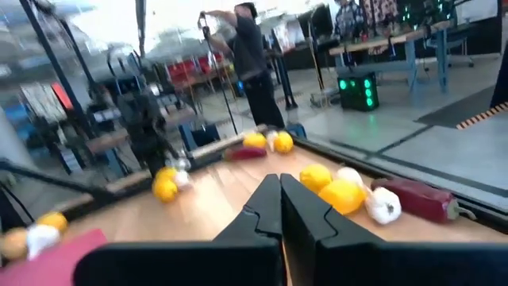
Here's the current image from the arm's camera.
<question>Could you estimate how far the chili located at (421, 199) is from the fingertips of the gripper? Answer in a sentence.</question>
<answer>The chili located at (421, 199) is 318 mm away.</answer>
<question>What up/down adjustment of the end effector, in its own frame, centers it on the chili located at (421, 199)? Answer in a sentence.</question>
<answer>Go 133 mm down.</answer>
